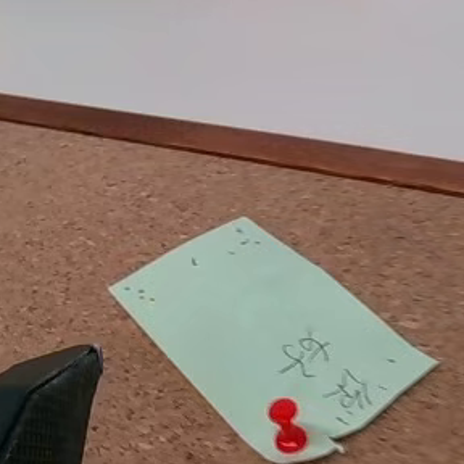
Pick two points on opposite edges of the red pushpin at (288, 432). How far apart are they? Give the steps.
True size ≈ 1.4 cm
Opposite edges: (277, 400), (296, 452)
Apparent size = sqrt((296 - 277)^2 + (452 - 400)^2) = 55 px
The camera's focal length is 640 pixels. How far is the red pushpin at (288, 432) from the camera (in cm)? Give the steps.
Distance = focal length * true size / apparent size = 640 * 1.4 / 55 = 16.3 cm
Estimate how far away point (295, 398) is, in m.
0.16
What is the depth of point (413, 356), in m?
0.16
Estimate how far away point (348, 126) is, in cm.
26.5
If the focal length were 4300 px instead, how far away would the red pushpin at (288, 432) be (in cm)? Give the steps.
Distance = focal length * true size / apparent size = 4300 * 1.4 / 55 = 109.5 cm
